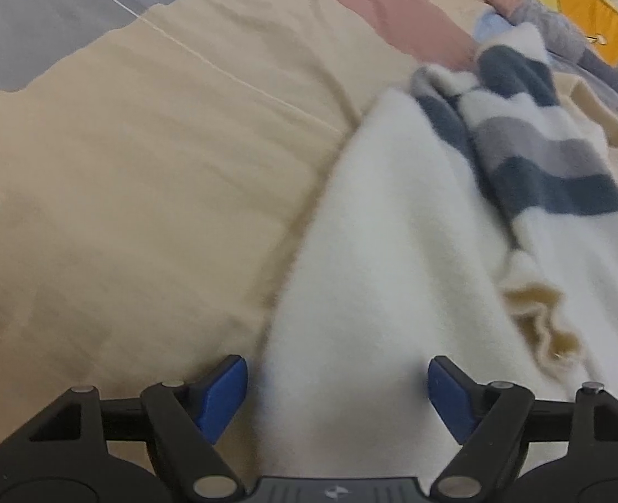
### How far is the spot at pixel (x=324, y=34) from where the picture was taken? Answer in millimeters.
314 mm.

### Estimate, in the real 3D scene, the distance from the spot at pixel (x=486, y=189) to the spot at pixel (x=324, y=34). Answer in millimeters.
183 mm.

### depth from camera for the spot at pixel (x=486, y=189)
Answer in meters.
0.276 m.

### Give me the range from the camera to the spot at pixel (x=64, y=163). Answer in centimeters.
17.3 cm.

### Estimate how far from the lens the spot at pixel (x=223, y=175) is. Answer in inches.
8.2 in.

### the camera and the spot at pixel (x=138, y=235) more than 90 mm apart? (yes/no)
Yes.

